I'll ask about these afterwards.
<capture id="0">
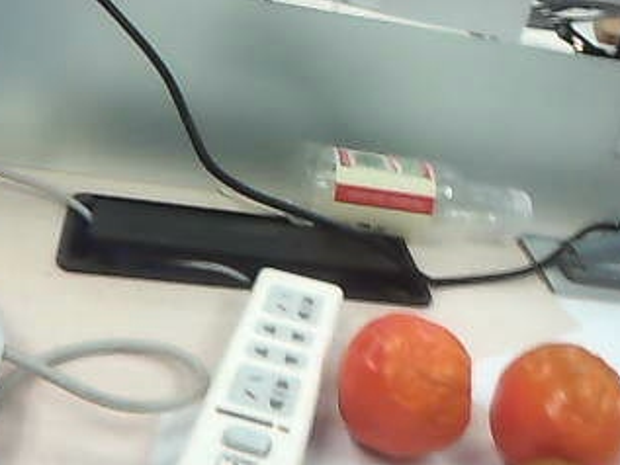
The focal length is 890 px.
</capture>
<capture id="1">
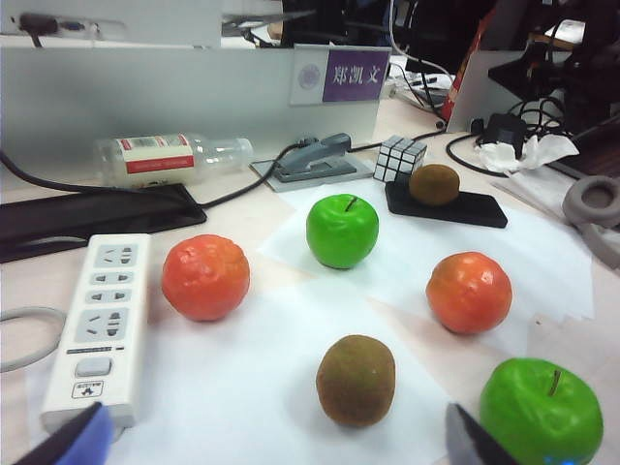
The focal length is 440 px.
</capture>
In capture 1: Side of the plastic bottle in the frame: left.
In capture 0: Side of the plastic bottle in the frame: right.
